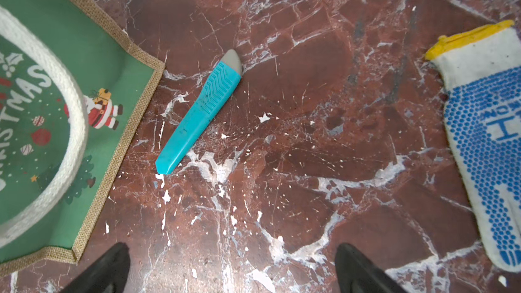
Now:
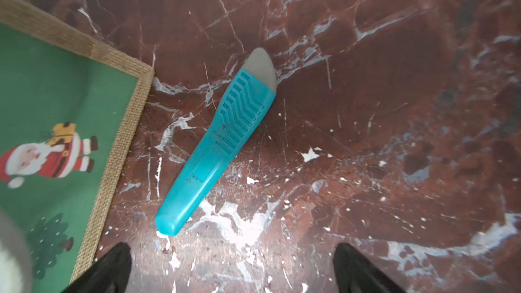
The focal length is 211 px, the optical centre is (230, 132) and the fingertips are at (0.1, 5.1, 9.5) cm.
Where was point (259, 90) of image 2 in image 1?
[229, 73]
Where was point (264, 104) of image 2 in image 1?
[232, 82]
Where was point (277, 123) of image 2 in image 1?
[243, 97]
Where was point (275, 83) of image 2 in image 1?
[241, 70]
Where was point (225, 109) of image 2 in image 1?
[207, 85]
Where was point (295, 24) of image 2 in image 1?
[255, 37]
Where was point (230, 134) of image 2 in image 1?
[210, 101]
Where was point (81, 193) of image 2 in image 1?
[107, 143]
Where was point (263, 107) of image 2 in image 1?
[232, 83]
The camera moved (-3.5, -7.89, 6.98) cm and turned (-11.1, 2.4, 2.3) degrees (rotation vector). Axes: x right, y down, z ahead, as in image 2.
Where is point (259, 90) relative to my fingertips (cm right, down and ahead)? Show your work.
Match in image 1: (229, 73)
Lens distortion: small
With the camera's turn undone = (229, 73) rotated by (11.1, -2.4, -2.3) degrees = (216, 26)
Shift in y = 26 - 90 = -64 px
Pixels from centre = 26 - 132 = -106 px
Depth = (focal length * move down - pixels from centre * move ahead) / shift = (211 * (-7.89) - (-106) * 6.98) / (-64) = (-1664.79 - (-739.88)) / (-64) = -924.91 / (-64) = 14.5 cm
Right of the camera ~ 2.0 cm
Down from the camera ~ -2.6 cm
From the fingertips = (right, down, depth) - fingertips = (2.0, -2.6, 14.5) - (0.1, 5.1, 9.5) = (1.9, -7.7, 5.0) cm
Between the fingers? no
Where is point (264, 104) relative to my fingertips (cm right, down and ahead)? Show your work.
Match in image 1: (232, 82)
Lens distortion: small
With the camera's turn undone = (232, 82) rotated by (11.1, -2.4, -2.3) degrees = (220, 36)
Shift in y = 36 - 104 = -68 px
Pixels from centre = 36 - 132 = -96 px
Depth = (focal length * move down - pixels from centre * move ahead) / shift = (211 * (-7.89) - (-96) * 6.98) / (-68) = (-1664.79 - (-670.08)) / (-68) = -994.71 / (-68) = 14.6 cm
Right of the camera = (x - centre x) * depth / focal length = (264 - 230) * 14.6 / 211 = 2.4 cm
Down from the camera = (y - centre y) * depth / focal length = (104 - 132) * 14.6 / 211 = -1.9 cm
From the fingertips = (right, down, depth) - fingertips = (2.4, -1.9, 14.6) - (0.1, 5.1, 9.5) = (2.3, -7.0, 5.1) cm
Between the fingers? no
